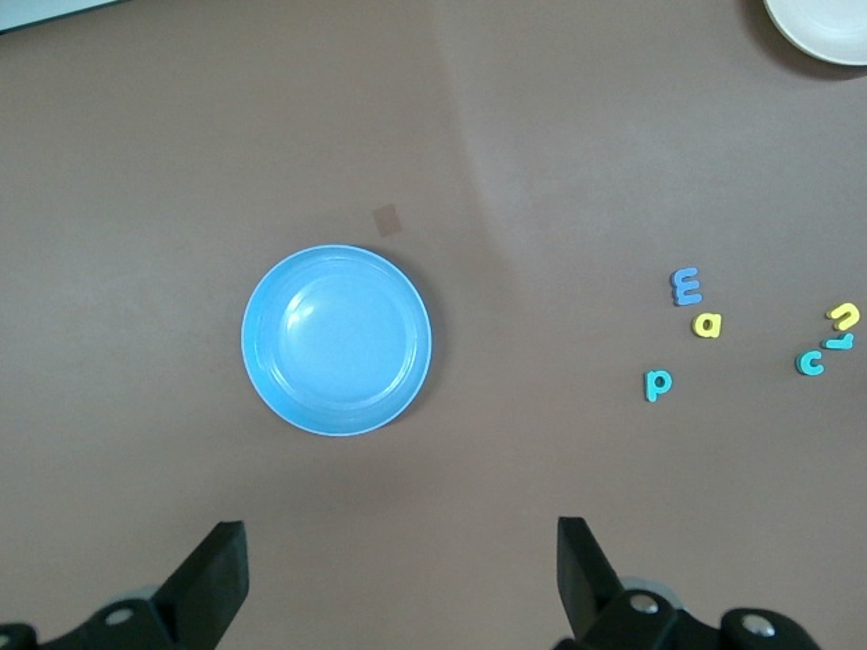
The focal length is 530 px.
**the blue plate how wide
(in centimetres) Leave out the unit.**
19.6

